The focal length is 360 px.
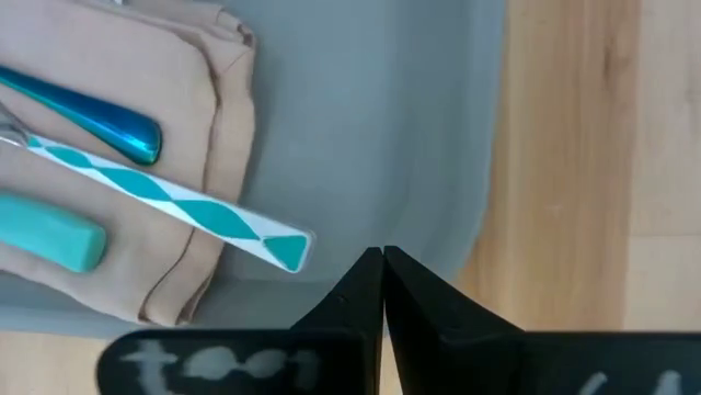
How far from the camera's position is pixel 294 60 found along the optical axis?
0.13m

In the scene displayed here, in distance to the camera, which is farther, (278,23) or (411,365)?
(278,23)

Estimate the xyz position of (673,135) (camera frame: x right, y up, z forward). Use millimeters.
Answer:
(114, 23, 125)

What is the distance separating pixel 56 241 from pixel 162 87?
0.235ft

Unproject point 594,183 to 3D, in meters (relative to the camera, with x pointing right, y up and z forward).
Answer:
(0.089, 0.006, 0.130)

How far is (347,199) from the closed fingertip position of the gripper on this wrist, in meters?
0.04

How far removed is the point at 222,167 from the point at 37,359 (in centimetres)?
13.4

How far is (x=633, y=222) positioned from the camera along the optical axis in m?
0.13

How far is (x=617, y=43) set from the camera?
0.404 ft

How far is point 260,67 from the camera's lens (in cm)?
13.5

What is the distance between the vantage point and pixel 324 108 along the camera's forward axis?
135mm

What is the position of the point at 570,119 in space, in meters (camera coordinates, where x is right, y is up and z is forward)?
(0.079, 0.030, 0.128)

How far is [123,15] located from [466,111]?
0.13 metres

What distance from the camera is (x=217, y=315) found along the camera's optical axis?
0.447ft

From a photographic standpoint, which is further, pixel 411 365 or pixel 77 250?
pixel 77 250

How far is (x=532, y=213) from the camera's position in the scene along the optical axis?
13.3 centimetres

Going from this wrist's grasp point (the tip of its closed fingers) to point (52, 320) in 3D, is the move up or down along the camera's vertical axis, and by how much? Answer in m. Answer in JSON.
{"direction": "down", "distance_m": 0.029}

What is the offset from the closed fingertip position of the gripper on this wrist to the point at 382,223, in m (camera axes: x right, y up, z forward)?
(0.001, 0.010, 0.028)

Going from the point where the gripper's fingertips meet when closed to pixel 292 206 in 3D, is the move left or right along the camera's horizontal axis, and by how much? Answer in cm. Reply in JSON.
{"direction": "left", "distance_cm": 3.4}

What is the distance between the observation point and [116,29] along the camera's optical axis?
130 mm

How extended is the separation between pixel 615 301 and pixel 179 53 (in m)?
0.19

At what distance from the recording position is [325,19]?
131 millimetres

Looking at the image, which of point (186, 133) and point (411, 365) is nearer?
point (411, 365)

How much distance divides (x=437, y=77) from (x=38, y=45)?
154mm
